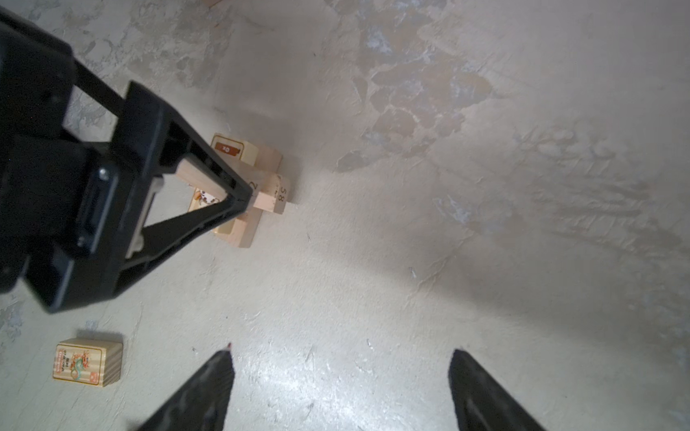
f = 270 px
[request] what depth is pixel (430, 208) at
[reply] ~0.186 m
[request] How far off is pixel (445, 172) from pixel (433, 257)?
[reply] ~0.054 m
[request] how far away is pixel (449, 160) from the camera in this shot
[reply] ~0.187 m
